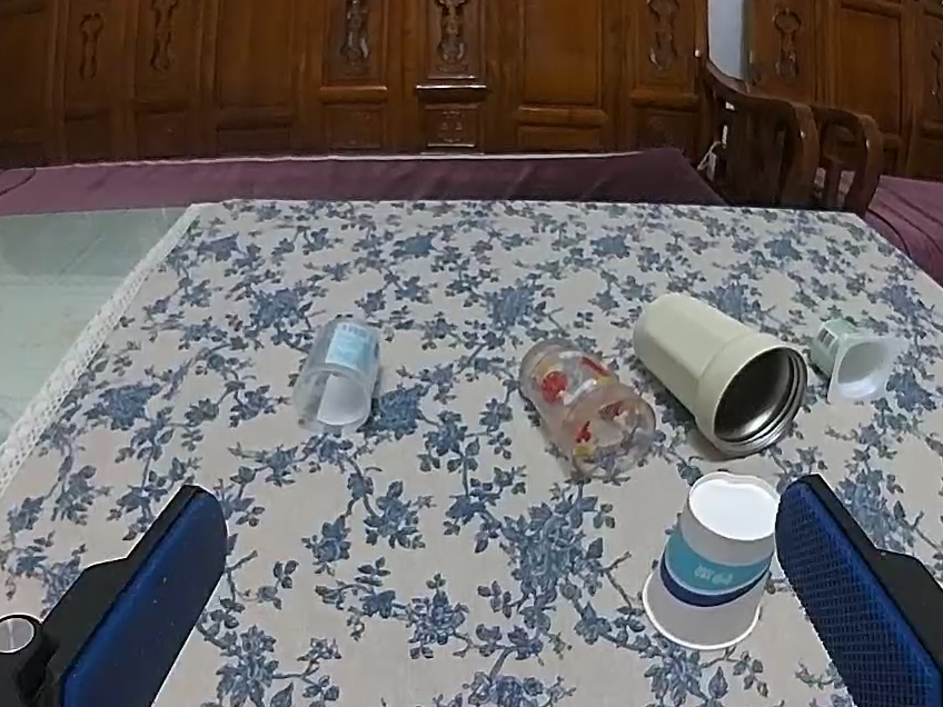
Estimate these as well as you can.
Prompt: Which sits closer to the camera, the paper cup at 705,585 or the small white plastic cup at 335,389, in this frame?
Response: The paper cup.

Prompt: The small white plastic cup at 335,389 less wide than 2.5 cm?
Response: No.

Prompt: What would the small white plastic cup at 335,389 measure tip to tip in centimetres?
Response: Approximately 8.8 cm.

